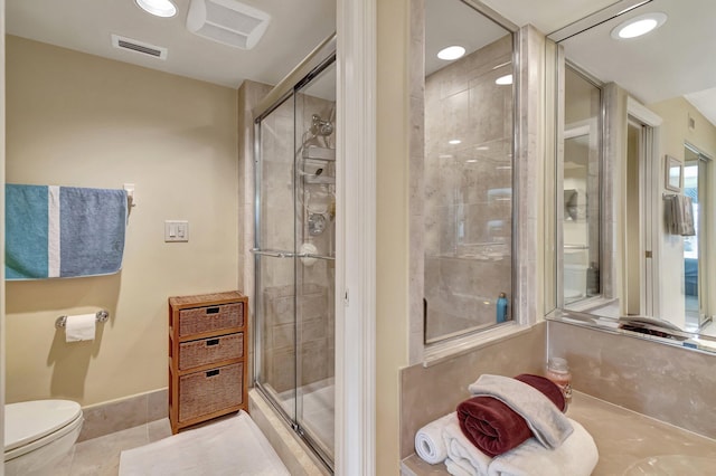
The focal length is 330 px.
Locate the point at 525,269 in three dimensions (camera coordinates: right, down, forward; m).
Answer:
(0.74, 0.14, 1.45)

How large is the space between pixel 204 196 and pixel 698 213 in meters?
2.51

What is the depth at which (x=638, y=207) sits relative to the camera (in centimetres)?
134

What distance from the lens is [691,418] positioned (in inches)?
45.3

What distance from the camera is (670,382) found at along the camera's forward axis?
120cm

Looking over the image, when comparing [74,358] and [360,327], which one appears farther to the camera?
[74,358]

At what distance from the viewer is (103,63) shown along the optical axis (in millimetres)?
1909

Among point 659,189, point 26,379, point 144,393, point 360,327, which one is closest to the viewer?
point 360,327

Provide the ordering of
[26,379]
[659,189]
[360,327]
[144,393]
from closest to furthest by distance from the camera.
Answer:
[360,327] → [659,189] → [26,379] → [144,393]

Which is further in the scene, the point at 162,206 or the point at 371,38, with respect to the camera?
the point at 162,206

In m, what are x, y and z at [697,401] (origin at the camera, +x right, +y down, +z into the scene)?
(1.19, 0.57, 1.14)

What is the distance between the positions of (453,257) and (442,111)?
737mm

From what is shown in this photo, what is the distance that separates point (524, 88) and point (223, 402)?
7.85 ft

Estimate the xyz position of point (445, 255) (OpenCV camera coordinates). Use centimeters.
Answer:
(43, 9, 162)

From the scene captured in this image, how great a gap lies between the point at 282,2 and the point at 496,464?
1.89m

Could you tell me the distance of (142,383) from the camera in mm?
2062

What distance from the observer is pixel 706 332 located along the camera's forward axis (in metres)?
1.15

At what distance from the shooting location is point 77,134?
6.04ft

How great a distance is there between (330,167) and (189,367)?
144cm

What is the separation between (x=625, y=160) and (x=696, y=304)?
609mm

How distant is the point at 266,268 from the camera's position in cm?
222

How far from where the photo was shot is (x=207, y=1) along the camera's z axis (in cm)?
140

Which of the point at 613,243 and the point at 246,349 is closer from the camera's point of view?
the point at 613,243
